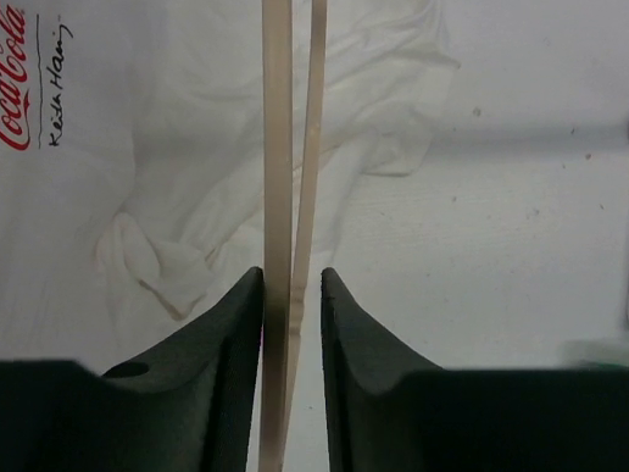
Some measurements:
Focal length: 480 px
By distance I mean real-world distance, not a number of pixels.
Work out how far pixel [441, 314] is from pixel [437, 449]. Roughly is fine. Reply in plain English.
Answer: It's about 407 millimetres.
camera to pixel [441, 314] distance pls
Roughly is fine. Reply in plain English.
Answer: Roughly 427 millimetres from the viewpoint.
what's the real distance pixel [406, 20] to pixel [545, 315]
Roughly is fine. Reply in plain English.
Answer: Straight line: 287 millimetres.
